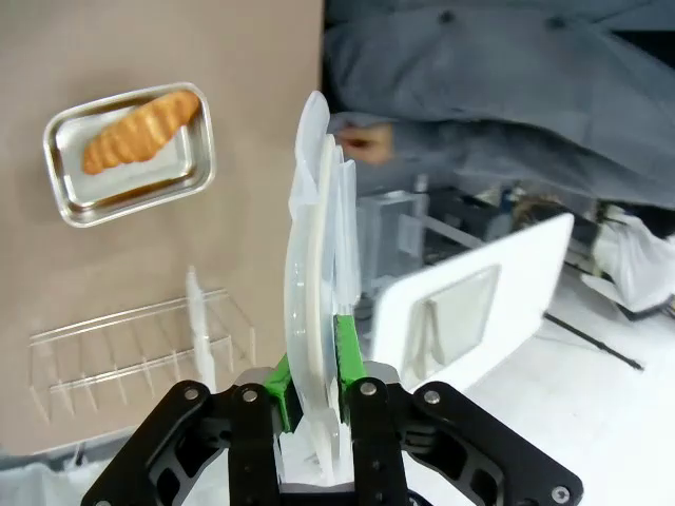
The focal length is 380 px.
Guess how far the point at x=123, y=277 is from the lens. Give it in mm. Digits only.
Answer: 434
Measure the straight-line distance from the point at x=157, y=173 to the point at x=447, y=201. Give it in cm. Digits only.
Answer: 184.4
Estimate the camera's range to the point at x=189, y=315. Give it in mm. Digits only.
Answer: 510
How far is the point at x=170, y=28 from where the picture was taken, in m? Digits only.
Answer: 0.365
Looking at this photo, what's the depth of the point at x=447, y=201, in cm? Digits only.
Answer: 206.2
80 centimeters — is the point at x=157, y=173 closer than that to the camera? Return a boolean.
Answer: True
